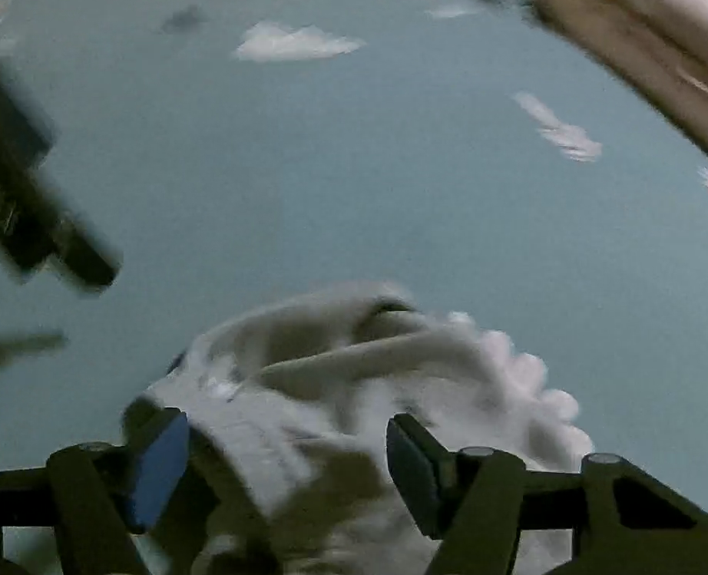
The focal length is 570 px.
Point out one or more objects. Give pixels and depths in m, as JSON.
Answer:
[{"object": "grey garment", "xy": [347, 378], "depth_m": 0.191}]

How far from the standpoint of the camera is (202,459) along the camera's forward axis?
175 mm

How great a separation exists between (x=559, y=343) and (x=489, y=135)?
0.231 metres

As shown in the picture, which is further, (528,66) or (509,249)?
(528,66)

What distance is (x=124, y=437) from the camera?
0.216 m

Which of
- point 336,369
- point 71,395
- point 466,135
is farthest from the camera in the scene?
point 466,135

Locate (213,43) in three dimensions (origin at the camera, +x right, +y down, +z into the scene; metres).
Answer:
(-0.119, -0.217, 0.466)

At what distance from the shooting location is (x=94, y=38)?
0.419m

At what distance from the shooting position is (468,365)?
0.187m

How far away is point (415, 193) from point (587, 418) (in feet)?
0.614

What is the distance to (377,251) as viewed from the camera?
33.9cm

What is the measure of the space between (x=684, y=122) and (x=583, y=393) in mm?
653

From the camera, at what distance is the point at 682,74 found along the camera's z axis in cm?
72.8

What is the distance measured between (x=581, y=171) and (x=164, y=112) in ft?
1.230

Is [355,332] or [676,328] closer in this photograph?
[355,332]

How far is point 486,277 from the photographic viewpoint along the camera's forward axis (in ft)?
1.162

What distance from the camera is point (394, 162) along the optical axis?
0.411 meters

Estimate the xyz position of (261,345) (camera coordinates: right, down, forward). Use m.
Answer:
(-0.037, 0.023, 0.227)
